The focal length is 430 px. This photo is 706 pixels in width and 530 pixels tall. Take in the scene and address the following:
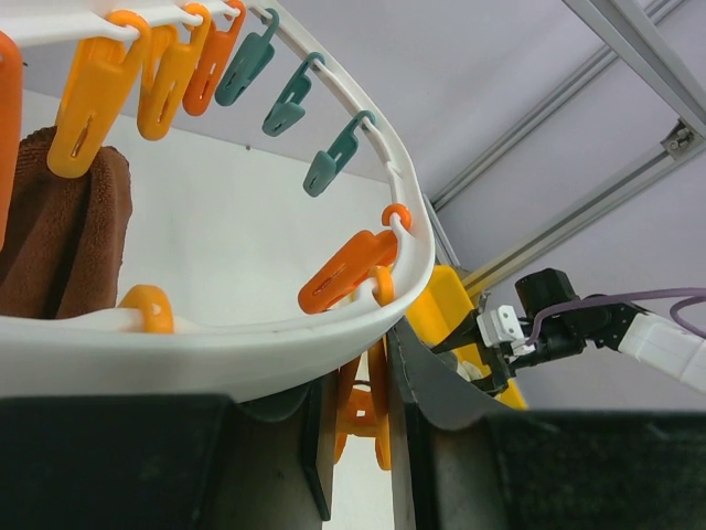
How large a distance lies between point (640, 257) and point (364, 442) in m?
0.591

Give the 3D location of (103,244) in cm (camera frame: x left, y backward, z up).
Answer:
(10.0, -16.7, 0.8)

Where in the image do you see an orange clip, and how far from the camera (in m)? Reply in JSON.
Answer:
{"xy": [365, 414], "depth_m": 0.124}

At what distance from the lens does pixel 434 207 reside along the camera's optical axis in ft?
3.707

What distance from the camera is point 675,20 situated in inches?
30.30

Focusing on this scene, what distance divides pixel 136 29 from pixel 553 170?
3.060 feet

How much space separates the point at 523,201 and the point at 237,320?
0.694 metres

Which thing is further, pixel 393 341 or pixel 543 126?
pixel 543 126

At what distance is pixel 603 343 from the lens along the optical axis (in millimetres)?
531

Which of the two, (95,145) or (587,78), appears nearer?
(95,145)

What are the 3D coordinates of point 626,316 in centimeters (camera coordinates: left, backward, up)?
(-32.2, -51.4, -6.1)

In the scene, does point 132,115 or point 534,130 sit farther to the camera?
point 534,130

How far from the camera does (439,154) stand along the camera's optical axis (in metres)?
0.972

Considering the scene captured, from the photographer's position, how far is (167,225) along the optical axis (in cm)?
57.0

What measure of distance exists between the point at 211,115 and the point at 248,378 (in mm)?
693

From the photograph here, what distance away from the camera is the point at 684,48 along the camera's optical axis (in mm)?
754

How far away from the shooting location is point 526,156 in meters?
0.964

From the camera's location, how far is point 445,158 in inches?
39.21
